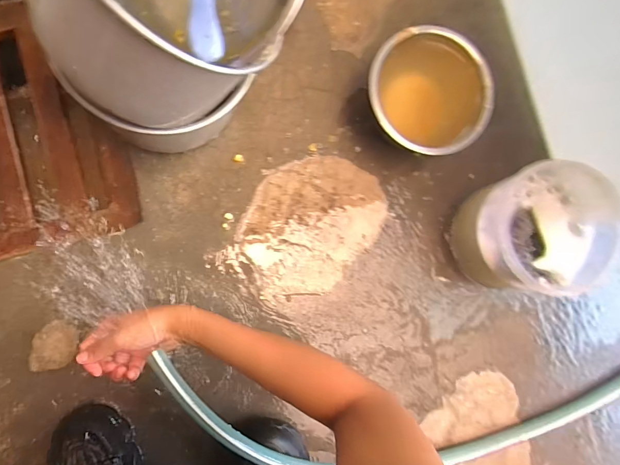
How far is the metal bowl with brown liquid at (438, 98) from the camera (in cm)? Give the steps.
Opposite edges: (430, 25), (430, 156)
Actual size: about 18.7 cm
Size in pixels = 156 - 25 = 131 px
Focal length: about 360 px
Distance = focal length * actual size / size in pixels = 360 * 18.7 / 131 = 51.4 cm
